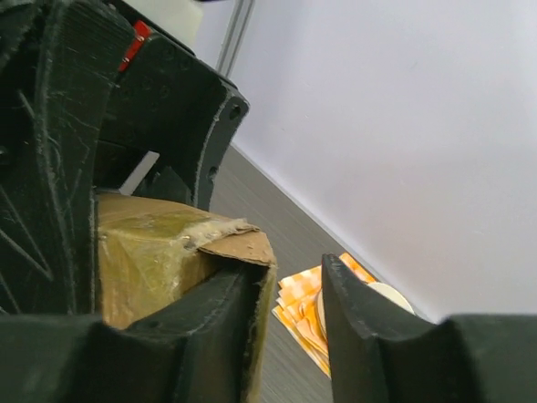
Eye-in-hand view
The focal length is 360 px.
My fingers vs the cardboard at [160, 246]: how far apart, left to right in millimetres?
38 mm to the left
